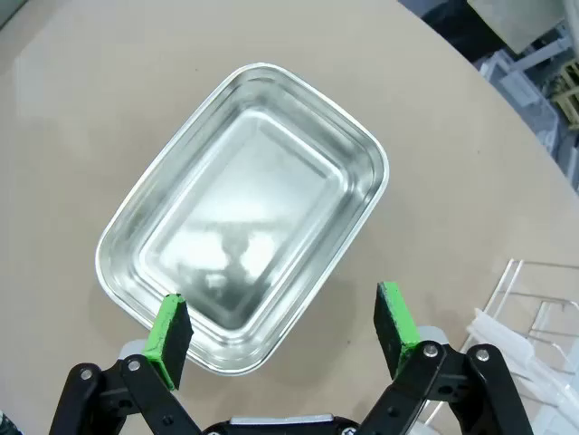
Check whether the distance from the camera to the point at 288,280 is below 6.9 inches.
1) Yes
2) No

2

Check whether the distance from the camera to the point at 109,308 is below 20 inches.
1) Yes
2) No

1

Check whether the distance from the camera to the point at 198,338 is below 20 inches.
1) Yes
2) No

1

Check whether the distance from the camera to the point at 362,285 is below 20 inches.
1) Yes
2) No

1

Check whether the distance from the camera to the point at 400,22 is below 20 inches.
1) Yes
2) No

1

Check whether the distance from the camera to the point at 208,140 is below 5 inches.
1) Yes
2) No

2

